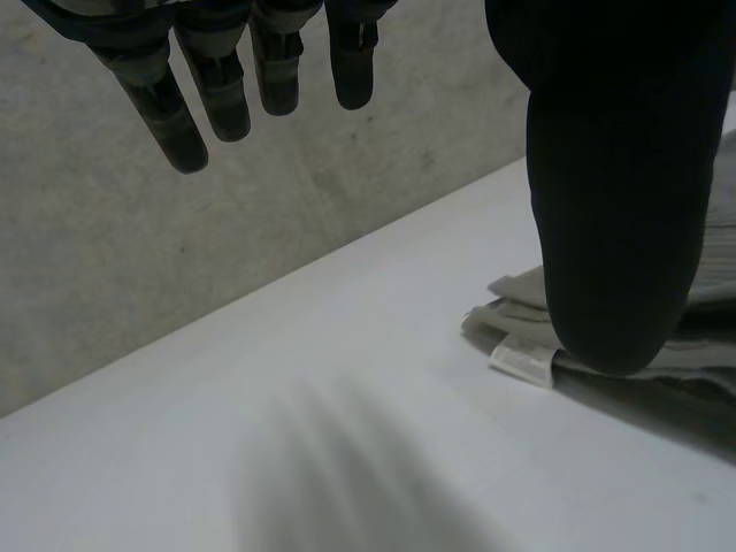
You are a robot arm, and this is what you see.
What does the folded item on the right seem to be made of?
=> It seems to be made of fabric.
Verify: the spot at pixel (421,20) has smaller depth from the camera than the spot at pixel (399,467).
=> No
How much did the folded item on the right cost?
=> I can't tell its price from the photo.
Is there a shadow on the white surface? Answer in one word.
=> Yes
Give me the range from the camera to the small white label at (523,360). I need it in mm. No need to be exact.
=> Looks like 258 mm.
What's the straight distance from the small white label at (523,360) over to the spot at pixel (399,467) (mm)? No need to be exact.
=> About 92 mm, straight-line.
